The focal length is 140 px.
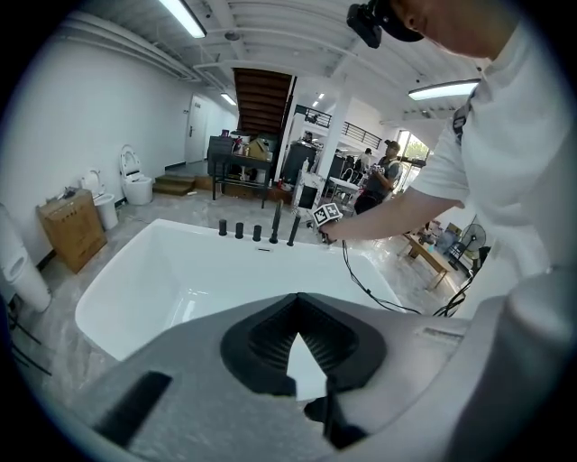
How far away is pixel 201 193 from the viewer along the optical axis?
8.155 feet

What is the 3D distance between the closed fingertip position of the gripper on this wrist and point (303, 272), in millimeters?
734

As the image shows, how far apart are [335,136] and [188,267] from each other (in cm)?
306.0

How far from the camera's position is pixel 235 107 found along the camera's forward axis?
14.827 ft

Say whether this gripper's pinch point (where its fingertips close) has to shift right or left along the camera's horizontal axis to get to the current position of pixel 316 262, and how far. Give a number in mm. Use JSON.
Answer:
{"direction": "right", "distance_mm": 143}

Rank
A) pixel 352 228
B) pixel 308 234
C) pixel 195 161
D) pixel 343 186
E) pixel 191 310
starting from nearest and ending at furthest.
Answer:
pixel 352 228
pixel 191 310
pixel 308 234
pixel 343 186
pixel 195 161

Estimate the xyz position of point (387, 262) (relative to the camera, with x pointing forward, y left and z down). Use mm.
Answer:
(2022, -1616, 579)

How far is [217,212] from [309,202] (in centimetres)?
165.4

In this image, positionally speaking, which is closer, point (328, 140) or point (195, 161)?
point (328, 140)

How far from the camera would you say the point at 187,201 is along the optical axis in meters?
2.093

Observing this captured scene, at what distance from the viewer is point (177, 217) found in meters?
1.670

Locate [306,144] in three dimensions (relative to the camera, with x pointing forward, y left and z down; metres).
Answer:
(2.617, -0.287, -1.768)

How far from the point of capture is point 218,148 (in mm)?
2377

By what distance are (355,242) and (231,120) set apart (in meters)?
7.300

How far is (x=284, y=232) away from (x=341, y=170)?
7.350 feet

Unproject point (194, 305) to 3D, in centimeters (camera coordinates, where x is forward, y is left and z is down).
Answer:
(71.6, 64.8, 51.1)

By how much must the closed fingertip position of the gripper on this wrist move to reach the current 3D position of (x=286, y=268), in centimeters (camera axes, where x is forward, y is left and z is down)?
(68.5, 4.5, 18.7)

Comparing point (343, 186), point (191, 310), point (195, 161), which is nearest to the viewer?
point (191, 310)

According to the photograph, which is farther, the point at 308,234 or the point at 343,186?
the point at 343,186

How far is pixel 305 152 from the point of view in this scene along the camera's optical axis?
2667mm

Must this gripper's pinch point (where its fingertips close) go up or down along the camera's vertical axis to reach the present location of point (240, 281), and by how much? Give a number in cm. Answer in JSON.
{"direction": "down", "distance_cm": 28.1}

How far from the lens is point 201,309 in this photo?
2.338 ft

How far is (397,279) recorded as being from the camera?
169.0 centimetres

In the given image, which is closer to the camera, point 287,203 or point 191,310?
point 191,310

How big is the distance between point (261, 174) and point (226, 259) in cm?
253.5

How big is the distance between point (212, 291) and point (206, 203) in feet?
6.308

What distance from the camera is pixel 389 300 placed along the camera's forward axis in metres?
0.632
